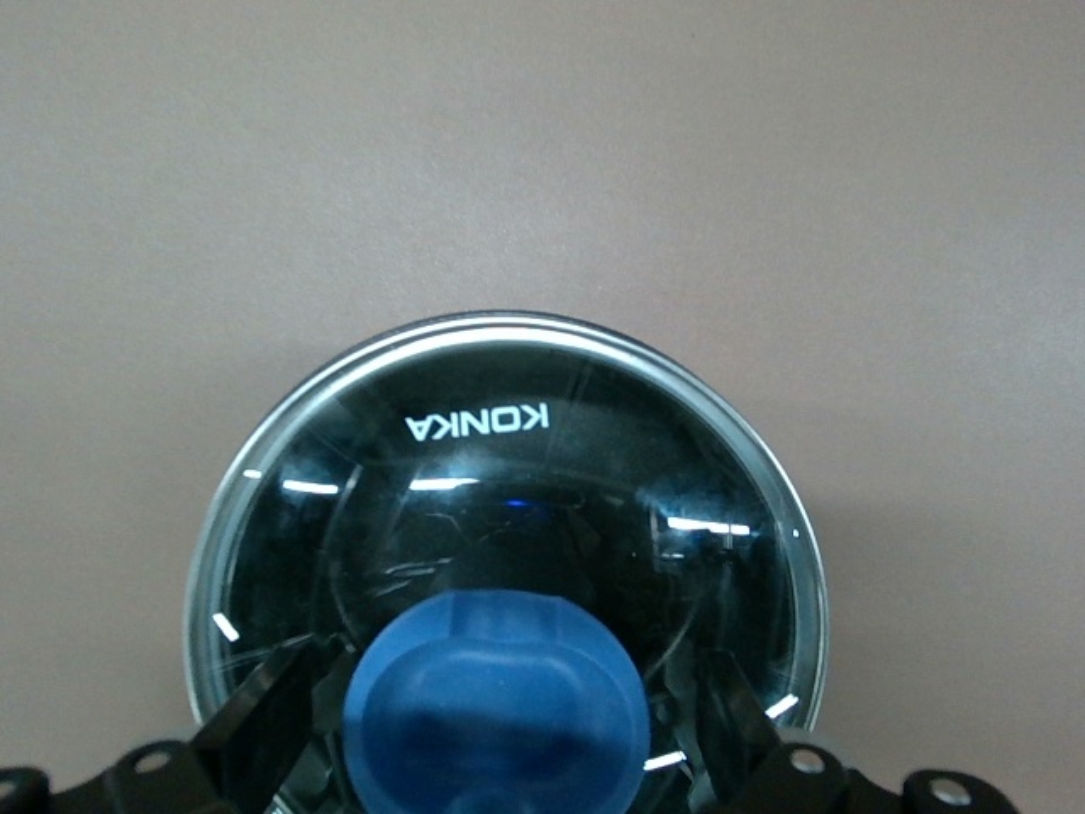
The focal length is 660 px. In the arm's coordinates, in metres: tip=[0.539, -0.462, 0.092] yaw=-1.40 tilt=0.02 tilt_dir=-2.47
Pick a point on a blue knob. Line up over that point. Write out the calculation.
Blue knob: pixel (495, 699)
Going straight down, the gripper lands at: (506, 662)
Gap right in the image ~ 0.001 m
Gap up in the image ~ 0.009 m, after correcting for the viewing angle (in raw pixels, the point is below the landing spot)
Image right, in the arm's axes = (cos(yaw), sin(yaw)) = (cos(-1.40), sin(-1.40)) = (0.170, -0.985)
Image up, in the arm's axes = (-sin(yaw), cos(yaw)) = (0.985, 0.170)
Move = gap right * image right + gap up * image up = 0.001 * (0.170, -0.985) + 0.009 * (0.985, 0.170) = (0.009, 0.001) m
New position = tip + move = (0.539, -0.462) + (0.009, 0.001) = (0.548, -0.461) m
Length of the move = sqrt(0.009**2 + 0.001**2) = 0.009 m
Lined up before moving (within 0.02 m)? 0.009 < 0.02, so yes
